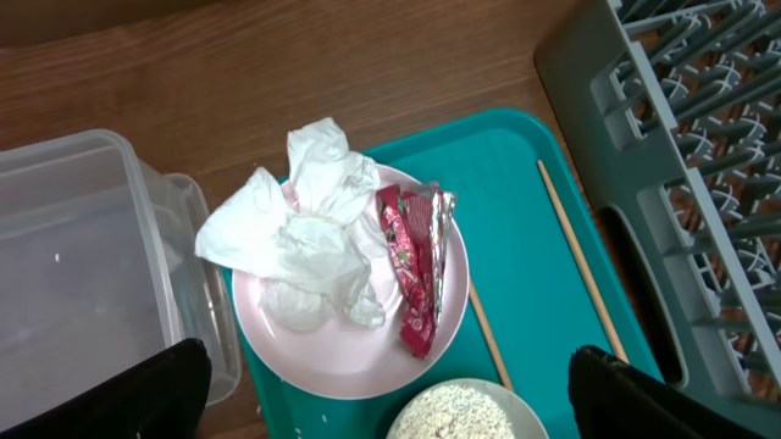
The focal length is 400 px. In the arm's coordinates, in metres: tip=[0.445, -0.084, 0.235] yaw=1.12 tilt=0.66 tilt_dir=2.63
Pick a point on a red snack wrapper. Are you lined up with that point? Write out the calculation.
Red snack wrapper: pixel (416, 212)
Spot straight below the gripper: (376, 320)
Error right in the image ~ 0.030 m
Error up in the image ~ 0.082 m
Image right, in the arm's axes = (cos(yaw), sin(yaw)) = (cos(1.12), sin(1.12)) = (0.436, 0.900)
Image up, in the arm's axes = (-sin(yaw), cos(yaw)) = (-0.900, 0.436)
Move = error right * image right + error up * image up = 0.030 * (0.436, 0.900) + 0.082 * (-0.900, 0.436) = (-0.061, 0.063) m
Goal = tip + move = (0.445, -0.084) + (-0.061, 0.063) = (0.384, -0.021) m
Length of the move = sqrt((-0.061)**2 + 0.063**2) = 0.088 m
Lined up (within 0.02 m)? 0.088 >= 0.02, so no
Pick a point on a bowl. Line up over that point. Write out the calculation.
Bowl: pixel (345, 361)
Spot straight below the gripper: (376, 320)
Error right in the image ~ -0.023 m
Error up in the image ~ -0.032 m
Image right, in the arm's axes = (cos(yaw), sin(yaw)) = (cos(1.12), sin(1.12)) = (0.436, 0.900)
Image up, in the arm's axes = (-sin(yaw), cos(yaw)) = (-0.900, 0.436)
Move = error right * image right + error up * image up = -0.023 * (0.436, 0.900) + (-0.032) * (-0.900, 0.436) = (0.019, -0.035) m
Goal = tip + move = (0.445, -0.084) + (0.019, -0.035) = (0.464, -0.119) m
Length of the move = sqrt(0.019**2 + (-0.035)**2) = 0.040 m
Already lined up (within 0.02 m)? 0.040 >= 0.02, so no
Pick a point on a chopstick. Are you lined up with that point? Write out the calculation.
Chopstick: pixel (574, 243)
Spot straight below the gripper: (376, 320)
Error right in the image ~ 0.170 m
Error up in the image ~ 0.064 m
Image right, in the arm's axes = (cos(yaw), sin(yaw)) = (cos(1.12), sin(1.12)) = (0.436, 0.900)
Image up, in the arm's axes = (-sin(yaw), cos(yaw)) = (-0.900, 0.436)
Move = error right * image right + error up * image up = 0.170 * (0.436, 0.900) + 0.064 * (-0.900, 0.436) = (0.017, 0.181) m
Goal = tip + move = (0.445, -0.084) + (0.017, 0.181) = (0.462, 0.097) m
Length of the move = sqrt(0.017**2 + 0.181**2) = 0.182 m
Lined up (within 0.02 m)? 0.182 >= 0.02, so no
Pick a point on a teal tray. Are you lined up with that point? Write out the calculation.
Teal tray: pixel (476, 154)
Spot straight below the gripper: (376, 320)
Error right in the image ~ 0.088 m
Error up in the image ~ 0.145 m
Image right, in the arm's axes = (cos(yaw), sin(yaw)) = (cos(1.12), sin(1.12)) = (0.436, 0.900)
Image up, in the arm's axes = (-sin(yaw), cos(yaw)) = (-0.900, 0.436)
Move = error right * image right + error up * image up = 0.088 * (0.436, 0.900) + 0.145 * (-0.900, 0.436) = (-0.092, 0.142) m
Goal = tip + move = (0.445, -0.084) + (-0.092, 0.142) = (0.353, 0.058) m
Length of the move = sqrt((-0.092)**2 + 0.142**2) = 0.169 m
Lined up (within 0.02 m)? 0.169 >= 0.02, so no
